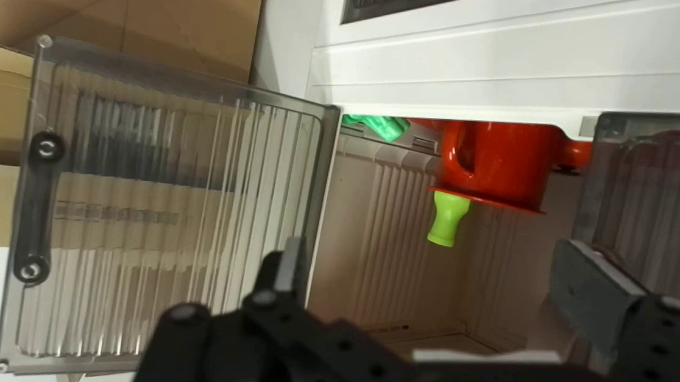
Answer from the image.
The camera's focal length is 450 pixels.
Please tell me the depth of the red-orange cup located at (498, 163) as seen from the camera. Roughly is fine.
Around 32 cm
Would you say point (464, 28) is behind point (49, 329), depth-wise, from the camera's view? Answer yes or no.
No
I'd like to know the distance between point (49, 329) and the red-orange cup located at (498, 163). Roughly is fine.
Around 32 cm
